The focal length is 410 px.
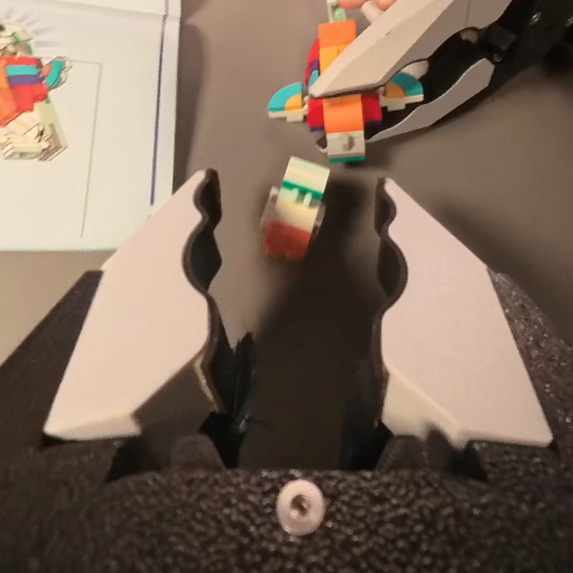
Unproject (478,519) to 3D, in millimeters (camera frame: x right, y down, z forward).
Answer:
(23, 27, 53)

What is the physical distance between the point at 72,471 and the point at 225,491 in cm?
2.3

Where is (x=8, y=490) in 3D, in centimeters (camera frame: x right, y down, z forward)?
(-3.7, 2.6, 6.1)

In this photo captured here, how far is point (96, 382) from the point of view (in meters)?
0.072

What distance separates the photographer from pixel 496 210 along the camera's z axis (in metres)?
0.198

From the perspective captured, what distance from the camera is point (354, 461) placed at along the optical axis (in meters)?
0.150

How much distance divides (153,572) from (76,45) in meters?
0.193

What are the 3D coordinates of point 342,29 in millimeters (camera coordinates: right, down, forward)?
(25, -111, 161)

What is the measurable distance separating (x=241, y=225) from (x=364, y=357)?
2.80 inches

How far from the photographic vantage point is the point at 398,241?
100 mm

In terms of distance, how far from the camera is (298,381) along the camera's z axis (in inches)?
6.06

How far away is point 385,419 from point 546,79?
26.9 centimetres

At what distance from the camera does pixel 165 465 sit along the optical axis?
0.074 m

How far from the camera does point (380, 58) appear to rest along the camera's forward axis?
0.474 ft

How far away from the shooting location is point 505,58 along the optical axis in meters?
0.190

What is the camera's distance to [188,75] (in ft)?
0.613

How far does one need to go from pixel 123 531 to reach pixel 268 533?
17mm
